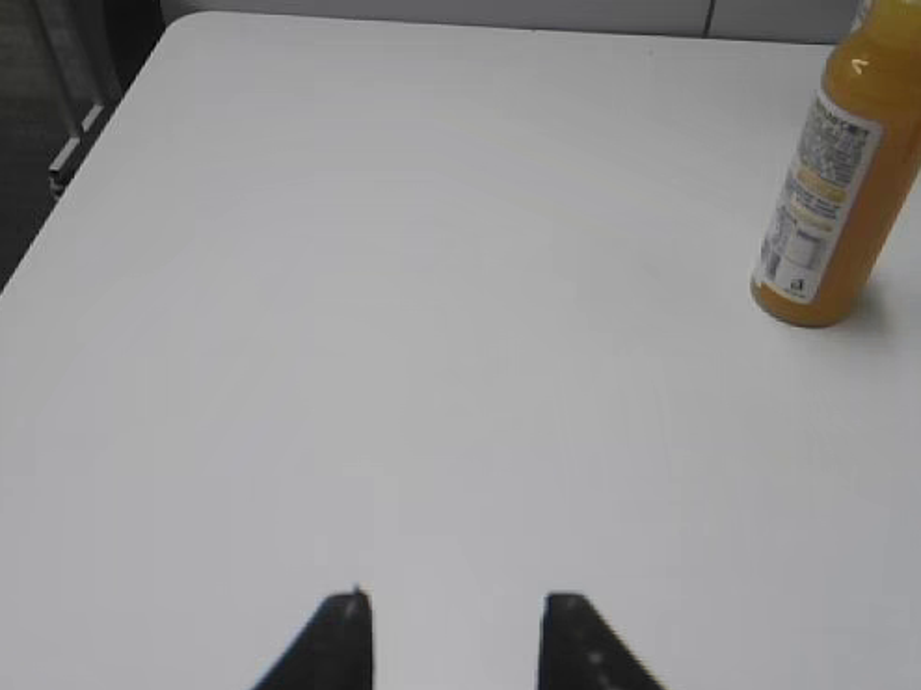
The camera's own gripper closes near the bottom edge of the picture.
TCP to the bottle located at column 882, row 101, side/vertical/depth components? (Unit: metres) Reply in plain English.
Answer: Estimate: 0.178 m right, 0.063 m up and 0.300 m forward.
